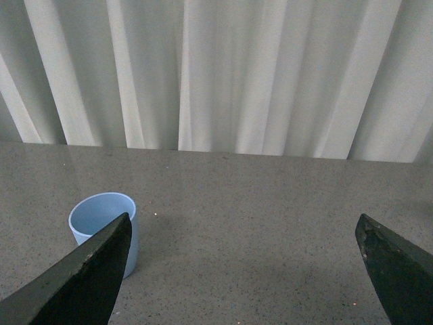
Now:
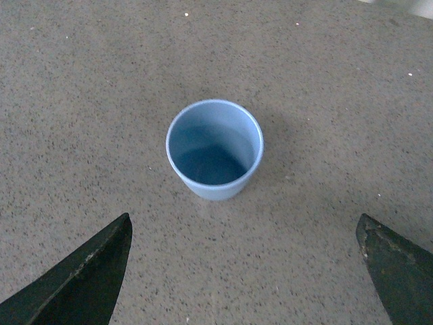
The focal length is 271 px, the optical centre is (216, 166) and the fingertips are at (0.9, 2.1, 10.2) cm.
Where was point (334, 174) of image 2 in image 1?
[207, 241]
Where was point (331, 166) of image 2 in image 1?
[204, 237]
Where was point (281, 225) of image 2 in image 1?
[174, 285]
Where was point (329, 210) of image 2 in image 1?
[209, 265]
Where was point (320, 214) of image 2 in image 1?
[202, 269]
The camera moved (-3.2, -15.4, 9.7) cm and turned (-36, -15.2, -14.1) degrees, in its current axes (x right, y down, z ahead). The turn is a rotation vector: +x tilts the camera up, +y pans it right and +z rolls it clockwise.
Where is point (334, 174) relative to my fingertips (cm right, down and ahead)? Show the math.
Same point in image 1: (207, 241)
Lens distortion: small
Corrected for the turn = (207, 241) rotated by (36, 15.2, 14.1) degrees = (286, 70)
Parallax in y = 70 − 174 = -104 px
Pixels from centre = 70 − 166 = -96 px
Depth = (focal length × move down − pixels from centre × move ahead) / parallax = (271 × (-15.4) − (-96) × 9.7) / (-104) = (-4173.4 − (-931.2)) / (-104) = -3242.2 / (-104) = 31.2 cm
Right of the camera = (x − centre x) × depth / focal length = (334 − 216) × 31.2 / 271 = 13.6 cm
Down from the camera = (y − centre y) × depth / focal length = (174 − 166) × 31.2 / 271 = 0.9 cm
Offset = (right, down, depth) − fingertips = (13.6, 0.9, 31.2) − (0.9, 2.1, 10.2) = (12.7, -1.2, 21.0) cm
Between the fingers? no
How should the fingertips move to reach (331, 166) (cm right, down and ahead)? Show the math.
Same point in image 1: (204, 237)
Lens distortion: small
Corrected for the turn = (204, 237) rotated by (36, 15.2, 14.1) degrees = (284, 65)
Parallax in y = 65 − 166 = -101 px
Pixels from centre = 65 − 166 = -101 px
Depth = (focal length × move down − pixels from centre × move ahead) / parallax = (271 × (-15.4) − (-101) × 9.7) / (-101) = (-4173.4 − (-979.7)) / (-101) = -3193.7 / (-101) = 31.6 cm
Right of the camera = (x − centre x) × depth / focal length = (331 − 216) × 31.6 / 271 = 13.4 cm
Down from the camera = (y − centre y) × depth / focal length = (166 − 166) × 31.6 / 271 = 0.0 cm
Offset = (right, down, depth) − fingertips = (13.4, 0.0, 31.6) − (0.9, 2.1, 10.2) = (12.5, -2.1, 21.4) cm
Between the fingers? no
